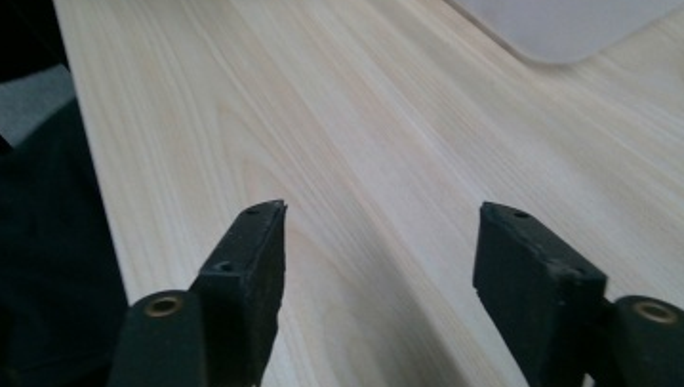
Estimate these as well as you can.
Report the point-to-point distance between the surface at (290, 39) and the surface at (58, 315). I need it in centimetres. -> Roughly 19.2 cm.
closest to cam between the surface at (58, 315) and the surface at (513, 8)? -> The surface at (513, 8) is closer.
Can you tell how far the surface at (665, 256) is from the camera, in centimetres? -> The surface at (665, 256) sits about 13.8 cm away.
